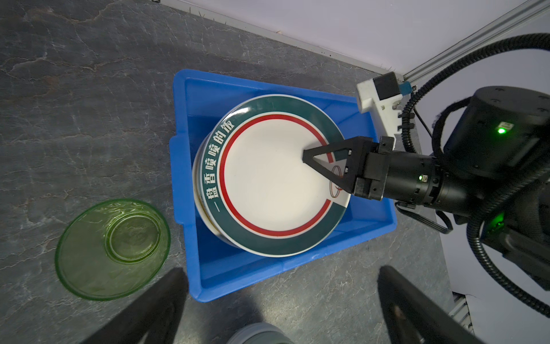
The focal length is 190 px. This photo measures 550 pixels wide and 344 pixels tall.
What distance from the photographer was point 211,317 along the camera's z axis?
283 millimetres

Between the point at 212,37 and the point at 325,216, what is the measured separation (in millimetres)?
359

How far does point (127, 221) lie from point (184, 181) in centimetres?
12.0

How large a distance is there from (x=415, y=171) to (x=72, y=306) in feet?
1.35

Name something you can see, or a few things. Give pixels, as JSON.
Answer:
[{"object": "translucent green glass cup", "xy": [113, 247]}]

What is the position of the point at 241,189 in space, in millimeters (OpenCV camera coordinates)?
(-48, 24, 250)

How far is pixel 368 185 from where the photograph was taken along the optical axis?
0.708 feet

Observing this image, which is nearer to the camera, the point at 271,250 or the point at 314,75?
the point at 271,250

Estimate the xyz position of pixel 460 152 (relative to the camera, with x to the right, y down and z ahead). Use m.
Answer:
(0.173, -0.015, 0.184)

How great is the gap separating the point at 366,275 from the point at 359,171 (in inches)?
12.62

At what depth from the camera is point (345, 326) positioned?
389 mm

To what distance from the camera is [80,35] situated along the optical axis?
0.27m

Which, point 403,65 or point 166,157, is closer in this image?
point 166,157

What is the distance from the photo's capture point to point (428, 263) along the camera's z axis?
1.851ft

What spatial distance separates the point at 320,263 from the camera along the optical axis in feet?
1.27

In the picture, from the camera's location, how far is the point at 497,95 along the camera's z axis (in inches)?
6.57

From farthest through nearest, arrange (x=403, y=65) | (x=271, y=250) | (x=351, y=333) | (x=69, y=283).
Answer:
(x=403, y=65) > (x=351, y=333) > (x=271, y=250) > (x=69, y=283)

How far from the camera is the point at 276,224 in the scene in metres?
0.26
